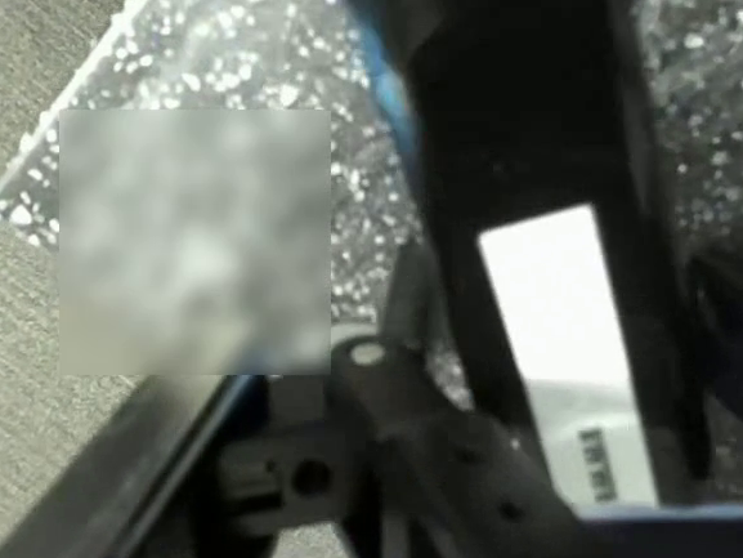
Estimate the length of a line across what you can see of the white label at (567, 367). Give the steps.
Actual span ≈ 1.6 cm
Endpoints: (523, 379), (626, 353)
Span in the image = √((626 − 523)² + (379 − 353)²) = 106 px
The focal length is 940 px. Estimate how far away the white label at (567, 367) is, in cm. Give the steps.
Distance from the camera = focal length × actual span ÷ span in the image = 940 × 1.6 ÷ 106 = 14.2 cm
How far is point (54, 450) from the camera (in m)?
1.20
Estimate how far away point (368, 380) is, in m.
0.12
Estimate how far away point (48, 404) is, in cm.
118.1
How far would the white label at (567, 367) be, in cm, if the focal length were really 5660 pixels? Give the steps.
Distance from the camera = focal length × actual span ÷ span in the image = 5660 × 1.6 ÷ 106 = 85.4 cm
